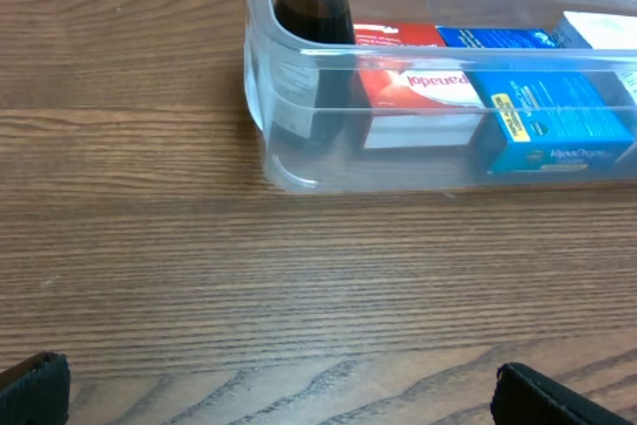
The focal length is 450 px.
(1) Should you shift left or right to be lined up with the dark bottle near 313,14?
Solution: Easy: right.
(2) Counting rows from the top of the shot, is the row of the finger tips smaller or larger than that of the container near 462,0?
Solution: The row number is larger for the finger tips.
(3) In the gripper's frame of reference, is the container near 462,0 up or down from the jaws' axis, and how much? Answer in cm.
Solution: The gripper's vertical error to the container near 462,0, expressed in its own frame, is 7.5 cm up.
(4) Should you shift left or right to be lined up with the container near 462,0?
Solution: Easy: right.
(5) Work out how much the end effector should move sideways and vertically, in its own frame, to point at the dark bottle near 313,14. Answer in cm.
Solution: The gripper should go 1.5 cm to the right and 6.8 cm up.
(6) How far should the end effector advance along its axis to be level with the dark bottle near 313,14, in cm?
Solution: Estimated 15.1 cm.
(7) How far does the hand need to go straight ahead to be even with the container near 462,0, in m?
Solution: 0.254 m.
